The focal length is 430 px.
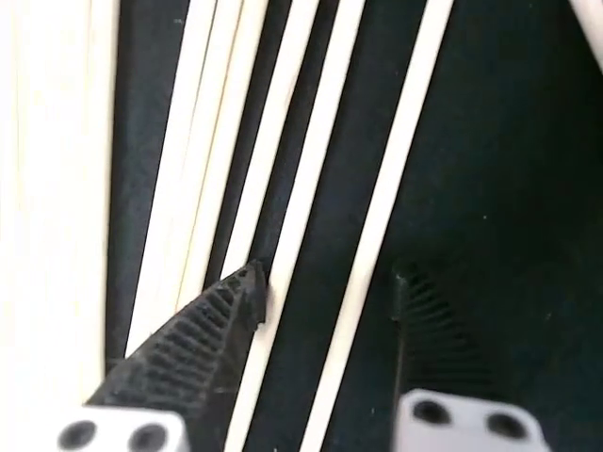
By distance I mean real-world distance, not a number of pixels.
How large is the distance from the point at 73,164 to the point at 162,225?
0.119ft

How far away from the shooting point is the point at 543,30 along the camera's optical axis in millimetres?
117

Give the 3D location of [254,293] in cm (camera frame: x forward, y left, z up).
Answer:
(12.4, 1.2, -2.1)

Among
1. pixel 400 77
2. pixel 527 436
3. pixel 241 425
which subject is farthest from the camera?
pixel 241 425

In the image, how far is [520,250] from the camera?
132 mm

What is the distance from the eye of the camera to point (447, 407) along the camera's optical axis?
7.9cm

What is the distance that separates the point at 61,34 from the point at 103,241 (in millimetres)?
69

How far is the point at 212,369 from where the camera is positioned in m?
0.09

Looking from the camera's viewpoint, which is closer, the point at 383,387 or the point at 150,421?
the point at 150,421

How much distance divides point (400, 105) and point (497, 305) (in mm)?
70

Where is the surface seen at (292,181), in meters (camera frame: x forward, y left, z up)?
(0.136, 0.001, 0.012)

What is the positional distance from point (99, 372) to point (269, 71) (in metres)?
0.13

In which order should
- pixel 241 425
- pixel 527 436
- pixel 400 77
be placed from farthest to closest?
1. pixel 241 425
2. pixel 400 77
3. pixel 527 436

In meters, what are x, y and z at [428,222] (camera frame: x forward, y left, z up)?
(0.132, -0.041, -0.001)

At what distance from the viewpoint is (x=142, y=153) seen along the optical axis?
14.3 centimetres

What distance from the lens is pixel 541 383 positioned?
0.467 ft

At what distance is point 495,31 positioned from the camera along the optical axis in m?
0.12

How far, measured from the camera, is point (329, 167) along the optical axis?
132 mm

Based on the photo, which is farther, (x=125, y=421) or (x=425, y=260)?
(x=425, y=260)

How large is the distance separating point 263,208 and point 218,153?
0.02 m

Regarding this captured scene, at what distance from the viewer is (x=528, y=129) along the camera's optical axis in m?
0.12

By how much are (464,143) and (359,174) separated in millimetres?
31
